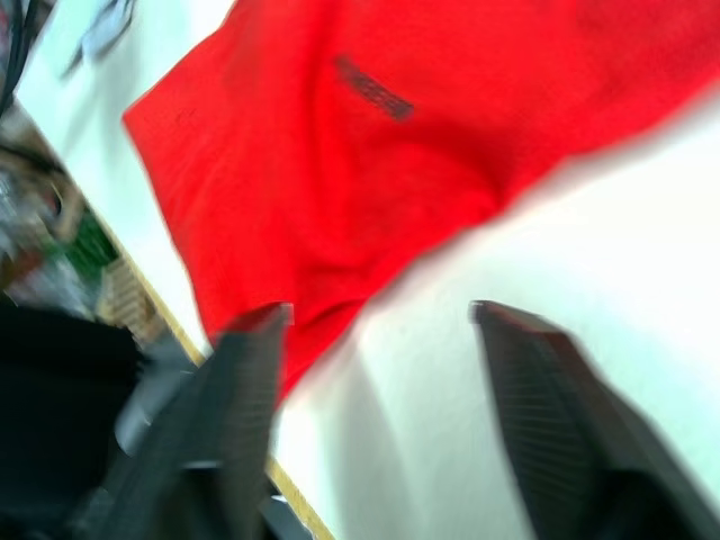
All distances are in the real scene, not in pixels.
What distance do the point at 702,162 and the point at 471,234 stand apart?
2.18 inches

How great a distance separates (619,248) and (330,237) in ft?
0.268

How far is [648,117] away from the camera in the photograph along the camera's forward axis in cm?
10.6

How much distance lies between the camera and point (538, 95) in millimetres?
117

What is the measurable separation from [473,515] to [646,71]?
4.58 inches

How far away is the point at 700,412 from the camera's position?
0.293 ft

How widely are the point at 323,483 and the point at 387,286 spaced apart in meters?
0.065

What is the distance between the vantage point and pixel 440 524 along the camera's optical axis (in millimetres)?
110

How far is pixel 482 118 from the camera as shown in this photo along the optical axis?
0.406ft

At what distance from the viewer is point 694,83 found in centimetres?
10.1

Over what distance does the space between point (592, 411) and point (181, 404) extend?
0.059 m

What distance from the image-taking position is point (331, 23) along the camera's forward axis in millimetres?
171

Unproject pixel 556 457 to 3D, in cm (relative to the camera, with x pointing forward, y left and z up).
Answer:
(6.5, -2.9, -2.9)

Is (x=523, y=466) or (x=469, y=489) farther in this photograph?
(x=469, y=489)

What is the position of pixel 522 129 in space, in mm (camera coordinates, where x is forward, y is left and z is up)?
(118, -44, 36)

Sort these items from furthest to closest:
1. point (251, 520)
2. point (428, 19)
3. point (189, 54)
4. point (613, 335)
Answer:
point (189, 54) > point (428, 19) > point (613, 335) > point (251, 520)

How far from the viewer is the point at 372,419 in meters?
0.133

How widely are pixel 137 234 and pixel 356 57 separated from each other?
6.57 inches

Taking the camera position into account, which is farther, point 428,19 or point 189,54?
point 189,54

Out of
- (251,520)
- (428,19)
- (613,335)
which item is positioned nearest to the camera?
(251,520)

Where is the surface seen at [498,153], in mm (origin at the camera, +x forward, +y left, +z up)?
(121, -39, 30)

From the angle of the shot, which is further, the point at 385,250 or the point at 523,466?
the point at 385,250

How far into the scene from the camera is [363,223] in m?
0.141
